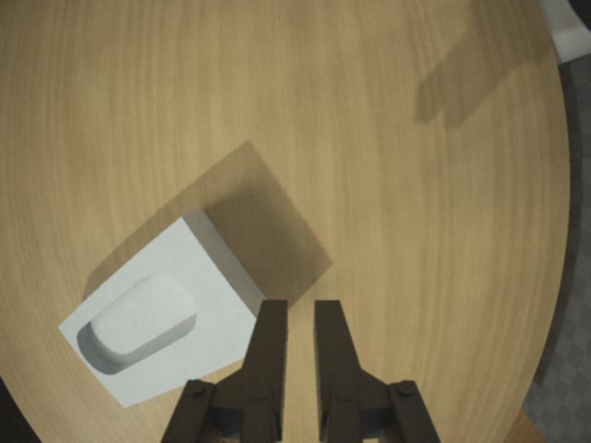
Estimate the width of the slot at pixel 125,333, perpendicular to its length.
1.6 inches

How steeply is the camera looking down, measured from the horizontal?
80 deg

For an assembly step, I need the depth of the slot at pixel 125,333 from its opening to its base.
0.5 inches

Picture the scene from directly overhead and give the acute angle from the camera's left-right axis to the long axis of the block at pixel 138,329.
34 deg

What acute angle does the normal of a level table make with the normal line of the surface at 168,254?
0 deg

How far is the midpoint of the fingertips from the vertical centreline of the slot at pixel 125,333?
4.7 inches

